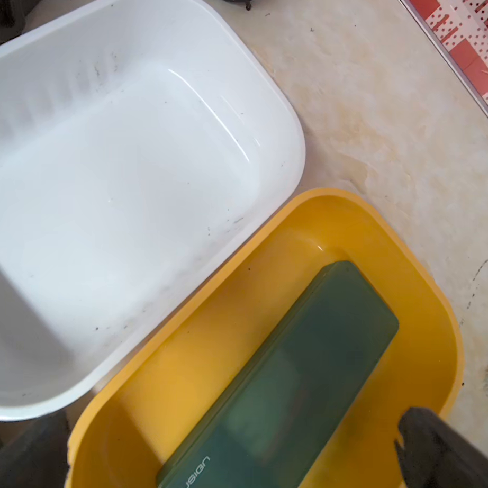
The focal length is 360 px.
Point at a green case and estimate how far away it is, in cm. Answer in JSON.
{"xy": [229, 478], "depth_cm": 21.7}
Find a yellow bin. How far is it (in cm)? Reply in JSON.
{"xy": [137, 421], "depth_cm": 23.1}
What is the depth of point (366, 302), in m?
0.272
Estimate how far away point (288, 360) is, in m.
0.245
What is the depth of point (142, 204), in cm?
26.4
